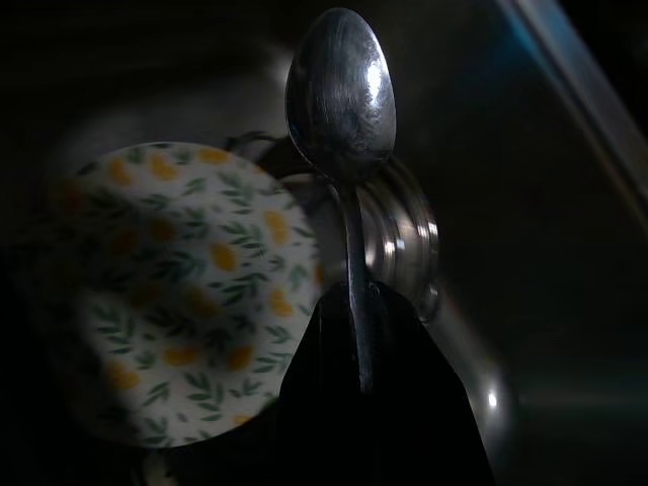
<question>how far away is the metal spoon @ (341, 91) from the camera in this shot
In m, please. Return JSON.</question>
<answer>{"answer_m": 0.123}</answer>
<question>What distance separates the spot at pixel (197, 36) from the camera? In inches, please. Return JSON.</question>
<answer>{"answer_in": 13.5}</answer>
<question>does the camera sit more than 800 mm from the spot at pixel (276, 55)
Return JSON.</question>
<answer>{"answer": false}</answer>
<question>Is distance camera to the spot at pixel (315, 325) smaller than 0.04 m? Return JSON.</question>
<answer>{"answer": false}</answer>
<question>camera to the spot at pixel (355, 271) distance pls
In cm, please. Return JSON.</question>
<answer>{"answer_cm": 10.1}</answer>
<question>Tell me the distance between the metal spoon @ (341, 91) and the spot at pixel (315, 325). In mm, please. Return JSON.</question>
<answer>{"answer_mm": 73}</answer>
